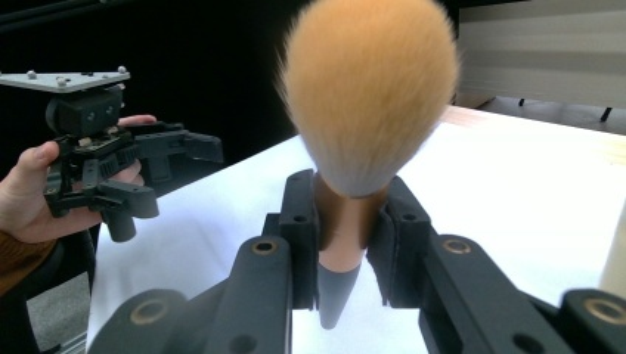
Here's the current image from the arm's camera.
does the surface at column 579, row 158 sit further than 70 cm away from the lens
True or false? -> False.
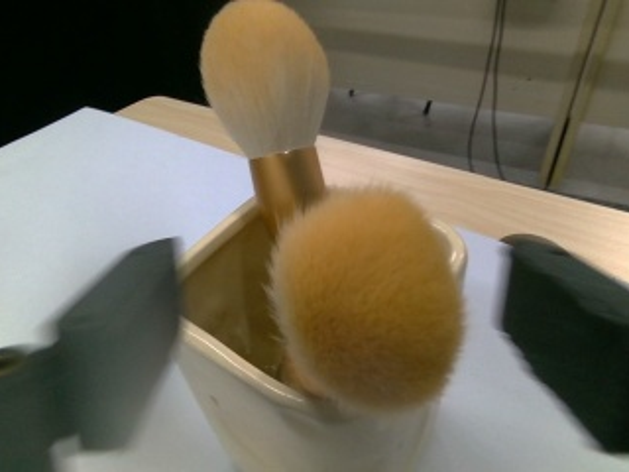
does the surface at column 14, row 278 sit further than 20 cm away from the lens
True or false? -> True.
